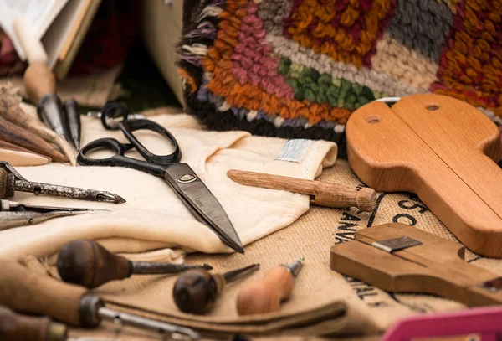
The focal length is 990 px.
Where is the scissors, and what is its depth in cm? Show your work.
Location: (164, 170)
Edges: (102, 121), (243, 247)
Size in pixels = sqrt((243 - 102)^2 + (247 - 121)^2) = 189 px
True size ≈ 18.5 cm
Distance from the camera = focal length * true size / size in pixels = 990 * 18.5 / 189 = 96.9 cm
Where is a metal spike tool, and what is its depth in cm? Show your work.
Location: (107, 266)
Edges: (57, 262), (209, 269)
Size in pixels = sqrt((209 - 57)^2 + (269 - 262)^2) = 152 px
True size ≈ 12.1 cm
Distance from the camera = focal length * true size / size in pixels = 990 * 12.1 / 152 = 78.8 cm
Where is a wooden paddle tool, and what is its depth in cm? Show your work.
Location: (310, 189)
Edges: (227, 173), (376, 203)
Size in pixels = sqrt((376 - 227)^2 + (203 - 173)^2) = 152 px
True size ≈ 15.0 cm
Distance from the camera = focal length * true size / size in pixels = 990 * 15.0 / 152 = 97.7 cm
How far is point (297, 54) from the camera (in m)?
1.157
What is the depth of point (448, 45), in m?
1.119
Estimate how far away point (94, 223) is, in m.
0.870
